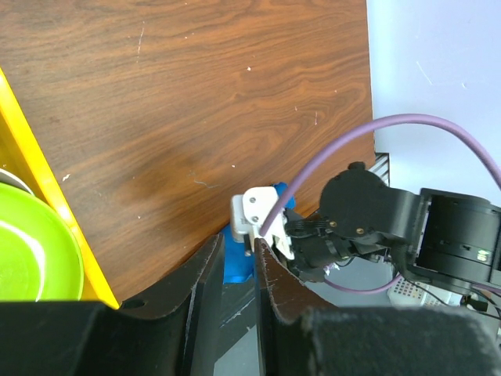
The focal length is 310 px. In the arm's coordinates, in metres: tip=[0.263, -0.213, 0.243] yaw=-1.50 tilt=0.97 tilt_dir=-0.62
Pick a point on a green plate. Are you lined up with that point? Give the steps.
Green plate: at (41, 256)
Going straight down, the gripper lands at: (93, 188)
Gap right in the image ≈ -0.060 m
Gap up in the image ≈ -0.039 m
Image right, in the arm's axes = (cos(yaw), sin(yaw)) = (cos(-1.50), sin(-1.50)) = (0.071, -0.997)
Image up, in the arm's axes = (-sin(yaw), cos(yaw)) = (0.997, 0.071)
Move = gap right * image right + gap up * image up = -0.060 * (0.071, -0.997) + (-0.039) * (0.997, 0.071) = (-0.043, 0.057) m
Goal = tip + move = (0.263, -0.213) + (-0.043, 0.057) = (0.220, -0.156) m
Distance to move = sqrt((-0.043)^2 + 0.057^2) = 0.071 m
Lined up (within 0.02 m)? 0.071 >= 0.02, so no
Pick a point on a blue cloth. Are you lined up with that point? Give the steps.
Blue cloth: at (239, 265)
Going straight down, the gripper lands at: (93, 188)
Gap right in the image ≈ 0.170 m
Gap up in the image ≈ -0.122 m
Image right, in the arm's axes = (cos(yaw), sin(yaw)) = (cos(-1.50), sin(-1.50)) = (0.071, -0.997)
Image up, in the arm's axes = (-sin(yaw), cos(yaw)) = (0.997, 0.071)
Move = gap right * image right + gap up * image up = 0.170 * (0.071, -0.997) + (-0.122) * (0.997, 0.071) = (-0.110, -0.178) m
Goal = tip + move = (0.263, -0.213) + (-0.110, -0.178) = (0.153, -0.391) m
Distance to move = sqrt((-0.110)^2 + (-0.178)^2) = 0.209 m
Lined up (within 0.02 m)? 0.209 >= 0.02, so no
